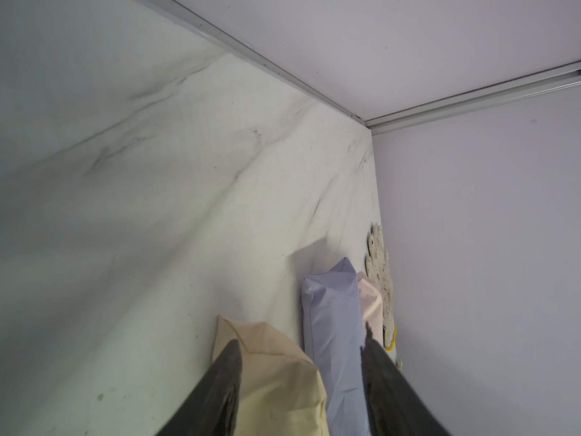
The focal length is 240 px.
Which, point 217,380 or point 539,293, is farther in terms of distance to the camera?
point 539,293

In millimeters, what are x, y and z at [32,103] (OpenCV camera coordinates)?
(-87, -36, 89)

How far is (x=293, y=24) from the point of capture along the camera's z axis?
19.7 centimetres

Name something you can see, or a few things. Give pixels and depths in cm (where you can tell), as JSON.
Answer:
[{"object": "lavender sleeve", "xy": [331, 313], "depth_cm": 20.4}, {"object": "flat yellow sleeve", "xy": [277, 373]}]

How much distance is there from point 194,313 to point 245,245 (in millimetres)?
50

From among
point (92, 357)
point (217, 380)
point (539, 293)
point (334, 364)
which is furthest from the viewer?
point (539, 293)

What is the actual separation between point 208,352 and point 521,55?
0.500m

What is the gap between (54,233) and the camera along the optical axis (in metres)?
0.091

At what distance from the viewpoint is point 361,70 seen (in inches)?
11.77

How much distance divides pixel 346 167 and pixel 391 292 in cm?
30.4

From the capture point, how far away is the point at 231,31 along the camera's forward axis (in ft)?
0.608

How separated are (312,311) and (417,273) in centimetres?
46.6

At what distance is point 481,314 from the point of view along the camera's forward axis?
51.3 centimetres

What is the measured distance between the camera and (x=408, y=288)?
58.2 cm

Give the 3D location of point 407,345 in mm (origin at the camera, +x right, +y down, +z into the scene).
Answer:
(300, 303, 606)

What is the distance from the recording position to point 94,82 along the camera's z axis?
104 mm

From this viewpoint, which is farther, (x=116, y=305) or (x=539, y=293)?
(x=539, y=293)

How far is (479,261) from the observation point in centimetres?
49.9
